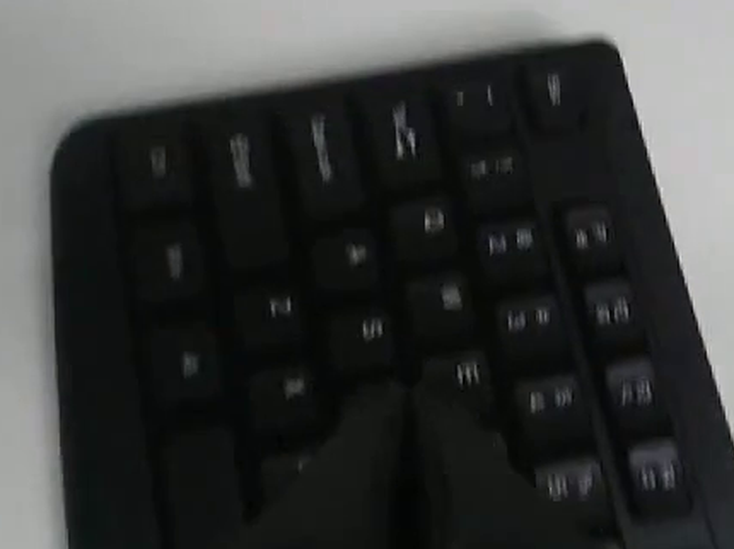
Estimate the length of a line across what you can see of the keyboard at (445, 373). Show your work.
Actual size ≈ 14.3 cm
Edges: (61, 405), (704, 353)
Size in pixels = √((704 - 61)² + (405 - 353)²) = 645 px
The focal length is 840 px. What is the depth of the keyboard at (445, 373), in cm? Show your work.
Distance = focal length · actual size / size in pixels = 840 · 14.3 / 645 = 18.6 cm
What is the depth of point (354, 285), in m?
0.188
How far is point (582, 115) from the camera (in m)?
0.202
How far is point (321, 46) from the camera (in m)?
0.221
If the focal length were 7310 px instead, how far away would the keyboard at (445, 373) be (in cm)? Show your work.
Distance = focal length · actual size / size in pixels = 7310 · 14.3 / 645 = 162.1 cm
